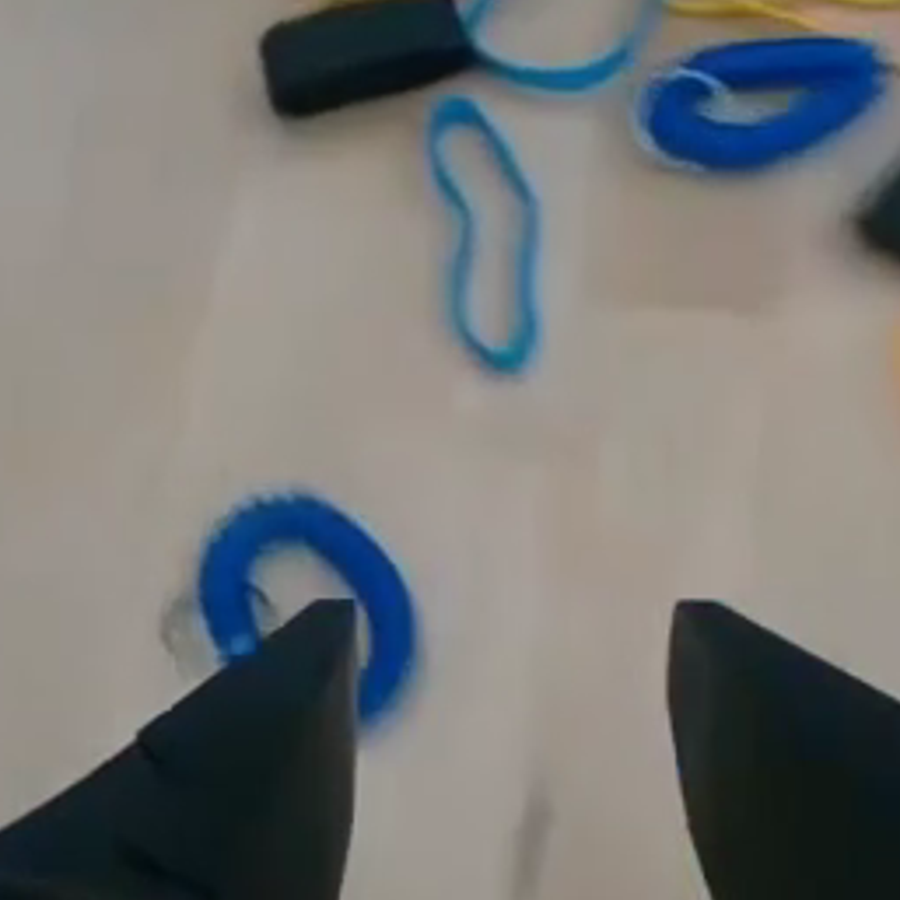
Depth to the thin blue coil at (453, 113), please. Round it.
30 centimeters
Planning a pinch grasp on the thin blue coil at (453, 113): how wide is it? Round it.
2 centimeters
